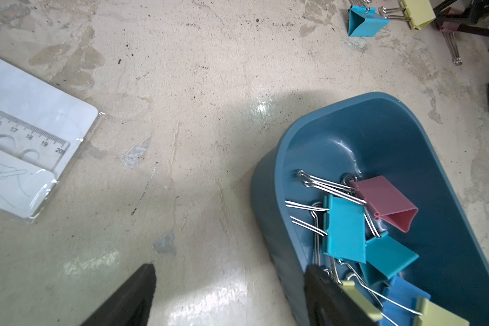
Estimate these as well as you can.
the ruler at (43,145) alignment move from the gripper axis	12.6 centimeters to the left; 4.2 centimeters up
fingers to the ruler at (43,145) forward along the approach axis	5.7 centimeters
